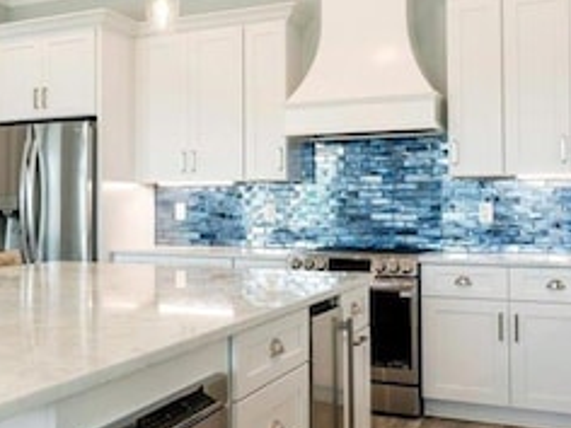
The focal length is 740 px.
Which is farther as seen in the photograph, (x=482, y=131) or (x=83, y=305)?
(x=482, y=131)

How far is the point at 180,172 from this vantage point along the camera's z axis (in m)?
5.08

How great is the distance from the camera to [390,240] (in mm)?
4919

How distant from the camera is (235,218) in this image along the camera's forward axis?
5.34 m

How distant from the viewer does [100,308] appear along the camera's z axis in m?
1.98

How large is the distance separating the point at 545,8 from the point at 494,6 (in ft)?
0.87

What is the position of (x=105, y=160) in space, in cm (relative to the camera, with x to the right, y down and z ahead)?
(-123, -36, 487)

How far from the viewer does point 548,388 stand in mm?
4138

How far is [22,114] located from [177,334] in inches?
153

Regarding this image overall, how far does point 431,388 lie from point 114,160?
2.47m

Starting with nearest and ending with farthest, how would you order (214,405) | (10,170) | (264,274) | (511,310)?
1. (214,405)
2. (264,274)
3. (511,310)
4. (10,170)

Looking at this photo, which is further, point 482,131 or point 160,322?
point 482,131

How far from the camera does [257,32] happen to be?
16.0 ft

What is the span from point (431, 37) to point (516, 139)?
866 mm

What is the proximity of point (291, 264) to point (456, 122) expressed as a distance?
1273 mm

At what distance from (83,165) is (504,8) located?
2.73m

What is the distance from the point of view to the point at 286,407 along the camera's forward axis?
2288mm

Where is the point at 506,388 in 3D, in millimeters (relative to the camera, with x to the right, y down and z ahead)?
(1142, 925, 4195)

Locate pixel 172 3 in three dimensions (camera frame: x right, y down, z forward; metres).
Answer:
(-0.47, -0.86, 2.98)

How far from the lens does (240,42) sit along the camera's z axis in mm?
4912

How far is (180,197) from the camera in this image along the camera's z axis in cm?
550

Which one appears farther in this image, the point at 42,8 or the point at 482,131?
the point at 42,8

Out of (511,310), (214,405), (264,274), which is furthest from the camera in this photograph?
(511,310)
